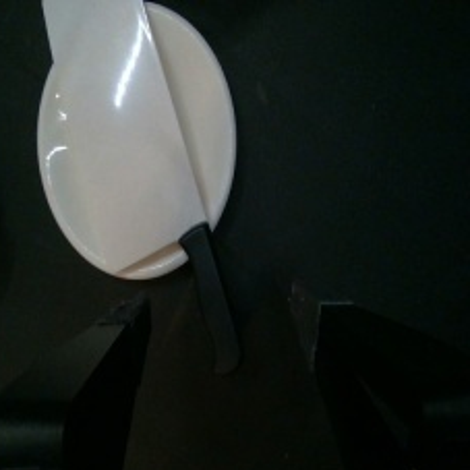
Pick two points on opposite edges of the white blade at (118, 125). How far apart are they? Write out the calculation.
Actual size ≈ 7.4 cm
Opposite edges: (40, 148), (173, 110)
Apparent size = √((173 − 40)² + (148 − 110)²) = 138 px
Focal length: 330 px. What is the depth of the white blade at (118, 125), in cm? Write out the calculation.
Depth = focal length × actual size ÷ apparent size = 330 × 7.4 ÷ 138 = 17.7 cm
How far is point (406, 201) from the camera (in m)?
0.170
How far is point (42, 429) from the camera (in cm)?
7.0
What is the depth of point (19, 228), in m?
0.193
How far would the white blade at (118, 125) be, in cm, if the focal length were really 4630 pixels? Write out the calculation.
Depth = focal length × actual size ÷ apparent size = 4630 × 7.4 ÷ 138 = 248.3 cm
